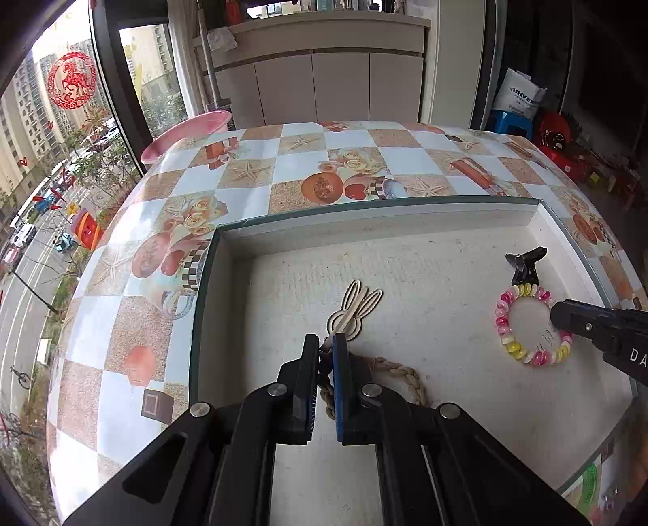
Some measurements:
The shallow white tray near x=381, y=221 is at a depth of seventeen centimetres.
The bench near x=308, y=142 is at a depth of thirty centimetres.
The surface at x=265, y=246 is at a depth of seventeen centimetres.
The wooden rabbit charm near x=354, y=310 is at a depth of fifteen centimetres.
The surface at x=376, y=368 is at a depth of thirteen centimetres.
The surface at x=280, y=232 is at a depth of seventeen centimetres.
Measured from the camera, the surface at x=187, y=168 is twenty-seven centimetres away.
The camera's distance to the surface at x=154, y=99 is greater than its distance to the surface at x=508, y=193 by fifty-six centimetres.
